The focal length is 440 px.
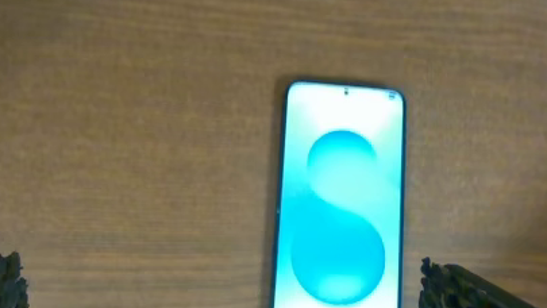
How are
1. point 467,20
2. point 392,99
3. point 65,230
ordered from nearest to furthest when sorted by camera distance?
1. point 65,230
2. point 392,99
3. point 467,20

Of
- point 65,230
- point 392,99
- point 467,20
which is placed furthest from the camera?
point 467,20

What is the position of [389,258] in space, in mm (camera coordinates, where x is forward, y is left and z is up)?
(270, -68, -61)

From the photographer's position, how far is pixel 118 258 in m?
0.254

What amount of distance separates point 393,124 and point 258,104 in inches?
3.32

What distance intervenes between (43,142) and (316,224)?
17.1cm

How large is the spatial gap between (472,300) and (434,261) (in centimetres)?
20.8

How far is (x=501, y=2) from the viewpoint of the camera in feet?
1.016

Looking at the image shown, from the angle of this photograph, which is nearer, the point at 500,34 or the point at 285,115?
the point at 285,115

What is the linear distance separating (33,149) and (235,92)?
128 mm

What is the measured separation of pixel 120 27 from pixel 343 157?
161 mm

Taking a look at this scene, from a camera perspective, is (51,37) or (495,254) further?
(495,254)

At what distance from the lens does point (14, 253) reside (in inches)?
9.56

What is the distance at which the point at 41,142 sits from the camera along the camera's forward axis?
0.253 m

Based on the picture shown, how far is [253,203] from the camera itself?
270mm

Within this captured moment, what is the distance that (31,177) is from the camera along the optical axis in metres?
0.250

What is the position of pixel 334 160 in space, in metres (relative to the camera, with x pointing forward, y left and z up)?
(0.271, -0.036, -0.003)

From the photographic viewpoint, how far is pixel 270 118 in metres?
0.277

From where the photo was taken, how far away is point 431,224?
0.937ft

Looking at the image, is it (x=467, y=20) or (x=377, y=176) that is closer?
(x=377, y=176)

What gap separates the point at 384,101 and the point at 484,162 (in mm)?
78

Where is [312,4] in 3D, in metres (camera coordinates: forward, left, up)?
(0.288, -0.026, 0.099)

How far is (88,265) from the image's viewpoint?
251 mm
